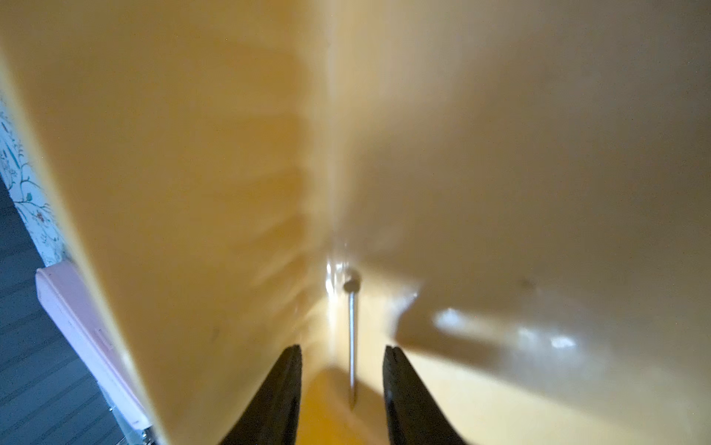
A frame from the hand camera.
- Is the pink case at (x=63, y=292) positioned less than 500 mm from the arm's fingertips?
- Yep.
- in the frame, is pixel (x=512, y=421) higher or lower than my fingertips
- Lower.
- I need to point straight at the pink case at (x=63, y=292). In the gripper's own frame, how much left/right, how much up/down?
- 302 mm to the left, then 97 mm down.
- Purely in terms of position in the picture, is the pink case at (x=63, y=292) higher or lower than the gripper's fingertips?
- Higher.
